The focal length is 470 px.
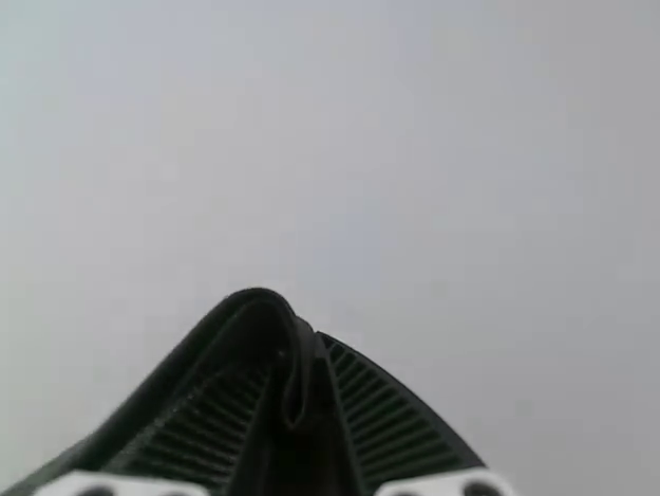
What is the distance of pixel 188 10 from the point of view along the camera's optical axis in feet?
1.012

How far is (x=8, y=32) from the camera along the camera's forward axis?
12.25 inches

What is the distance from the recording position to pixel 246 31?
304 mm

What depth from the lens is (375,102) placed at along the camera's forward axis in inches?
11.53

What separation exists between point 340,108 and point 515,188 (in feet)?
0.381

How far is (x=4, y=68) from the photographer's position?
308 mm

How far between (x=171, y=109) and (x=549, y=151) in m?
0.231

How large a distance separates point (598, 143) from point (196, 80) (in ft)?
0.810

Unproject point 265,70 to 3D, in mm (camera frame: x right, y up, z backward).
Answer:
(-40, 111, -299)

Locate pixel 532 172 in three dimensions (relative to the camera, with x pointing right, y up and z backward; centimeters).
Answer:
(12.0, 4.5, -28.1)

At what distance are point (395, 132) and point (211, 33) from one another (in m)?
0.133

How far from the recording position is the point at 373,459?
8.4 cm

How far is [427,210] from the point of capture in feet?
0.920

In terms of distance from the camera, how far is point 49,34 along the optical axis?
12.19 inches

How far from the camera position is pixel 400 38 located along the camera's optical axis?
0.299 m

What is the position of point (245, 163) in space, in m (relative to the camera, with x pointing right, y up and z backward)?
(-0.051, 0.051, -0.290)

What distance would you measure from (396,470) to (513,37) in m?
0.293

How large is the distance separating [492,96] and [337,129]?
3.83 inches
